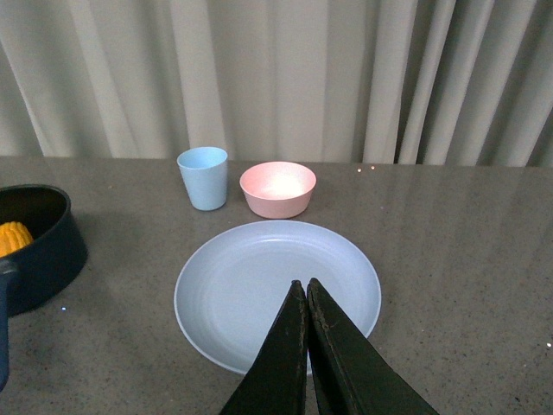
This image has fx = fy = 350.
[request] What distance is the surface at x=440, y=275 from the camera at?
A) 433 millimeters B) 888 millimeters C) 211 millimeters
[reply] A
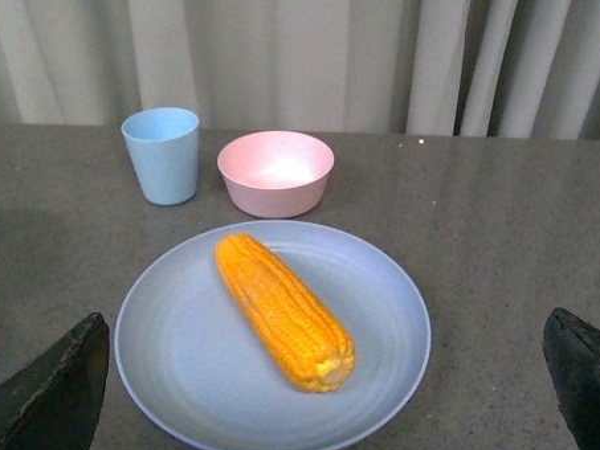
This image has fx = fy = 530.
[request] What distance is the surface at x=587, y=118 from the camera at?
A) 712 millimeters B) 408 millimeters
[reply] A
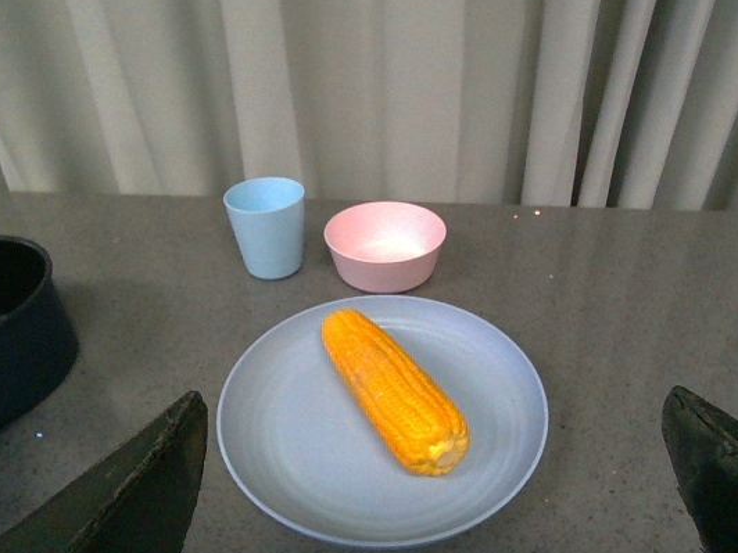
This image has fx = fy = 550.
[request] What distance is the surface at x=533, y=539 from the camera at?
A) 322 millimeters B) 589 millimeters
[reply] A
